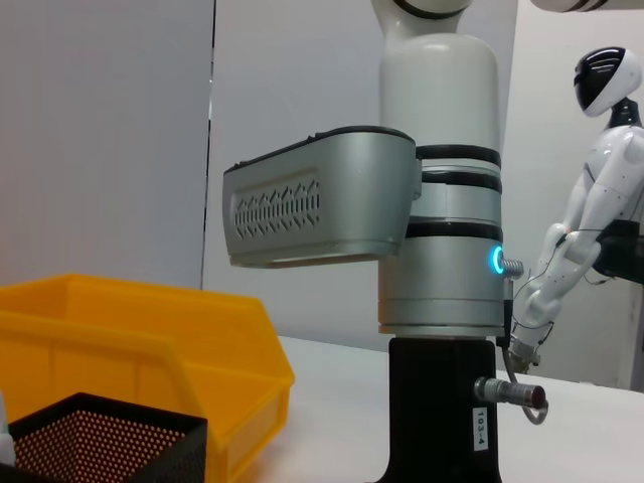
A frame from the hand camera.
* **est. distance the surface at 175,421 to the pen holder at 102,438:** 4.1 cm
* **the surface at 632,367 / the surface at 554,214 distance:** 65.4 cm
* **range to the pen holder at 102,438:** 29.6 cm
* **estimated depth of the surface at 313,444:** 51.2 cm
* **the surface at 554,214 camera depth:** 237.6 cm
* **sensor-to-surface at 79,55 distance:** 60.0 cm
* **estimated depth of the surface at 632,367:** 197.4 cm
